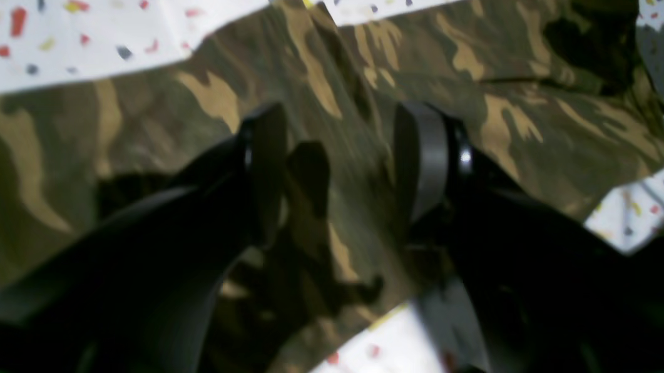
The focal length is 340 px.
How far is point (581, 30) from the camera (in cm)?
29.4
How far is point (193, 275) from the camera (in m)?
0.07
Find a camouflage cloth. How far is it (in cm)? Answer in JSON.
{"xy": [519, 57], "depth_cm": 26.5}
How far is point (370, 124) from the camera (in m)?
0.21
